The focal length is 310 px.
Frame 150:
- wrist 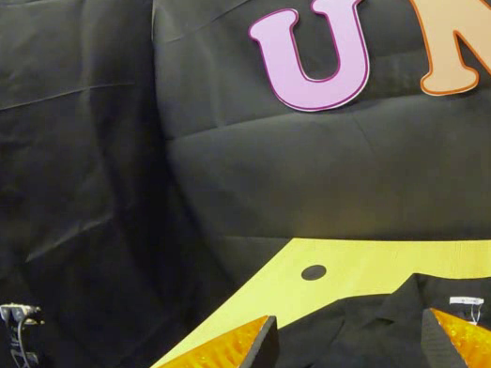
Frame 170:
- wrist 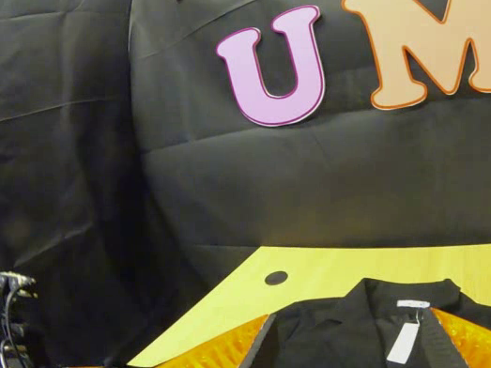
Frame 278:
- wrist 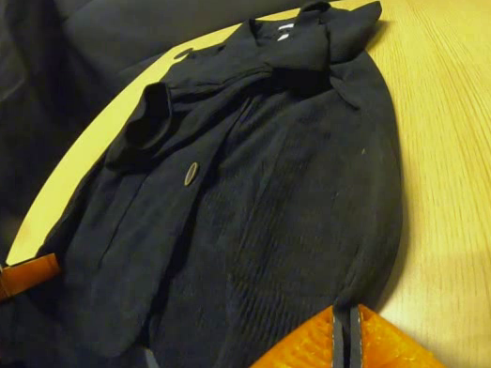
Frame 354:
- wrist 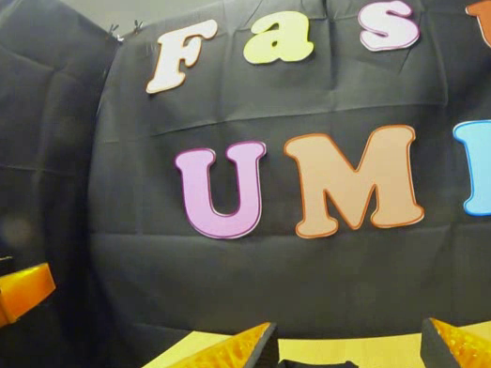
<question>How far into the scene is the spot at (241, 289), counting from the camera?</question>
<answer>around 880 mm</answer>
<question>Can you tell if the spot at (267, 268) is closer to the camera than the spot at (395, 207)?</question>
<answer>no</answer>
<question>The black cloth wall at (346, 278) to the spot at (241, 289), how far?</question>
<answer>around 314 mm</answer>
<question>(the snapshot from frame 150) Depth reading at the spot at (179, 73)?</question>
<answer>around 977 mm</answer>
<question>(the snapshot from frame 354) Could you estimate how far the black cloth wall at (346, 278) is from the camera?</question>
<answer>around 767 mm</answer>
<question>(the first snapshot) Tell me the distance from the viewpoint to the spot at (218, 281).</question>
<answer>around 1226 mm</answer>
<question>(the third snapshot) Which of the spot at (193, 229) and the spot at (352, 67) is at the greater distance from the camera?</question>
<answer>the spot at (352, 67)</answer>
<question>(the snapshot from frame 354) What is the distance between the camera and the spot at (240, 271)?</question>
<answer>around 887 mm</answer>
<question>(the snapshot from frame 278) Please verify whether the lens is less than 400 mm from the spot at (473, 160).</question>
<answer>yes</answer>
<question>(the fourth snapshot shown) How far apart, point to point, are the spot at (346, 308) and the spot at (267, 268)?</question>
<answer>around 256 mm</answer>
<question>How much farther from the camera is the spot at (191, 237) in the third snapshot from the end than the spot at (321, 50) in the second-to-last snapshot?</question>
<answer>817 mm</answer>
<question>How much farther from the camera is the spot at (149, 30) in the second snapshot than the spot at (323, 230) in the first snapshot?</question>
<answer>151 mm</answer>
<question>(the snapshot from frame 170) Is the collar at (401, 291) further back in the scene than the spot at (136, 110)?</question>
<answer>no</answer>
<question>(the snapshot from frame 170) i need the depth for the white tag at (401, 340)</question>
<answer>around 350 mm</answer>
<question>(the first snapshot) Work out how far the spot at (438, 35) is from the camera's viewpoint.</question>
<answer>around 469 mm</answer>
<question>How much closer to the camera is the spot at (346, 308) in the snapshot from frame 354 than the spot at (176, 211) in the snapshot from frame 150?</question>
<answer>404 mm</answer>
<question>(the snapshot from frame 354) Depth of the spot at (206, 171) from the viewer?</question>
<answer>around 965 mm</answer>
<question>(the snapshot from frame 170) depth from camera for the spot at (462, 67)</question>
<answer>around 475 mm</answer>
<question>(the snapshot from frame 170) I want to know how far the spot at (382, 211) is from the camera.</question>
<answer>around 684 mm</answer>
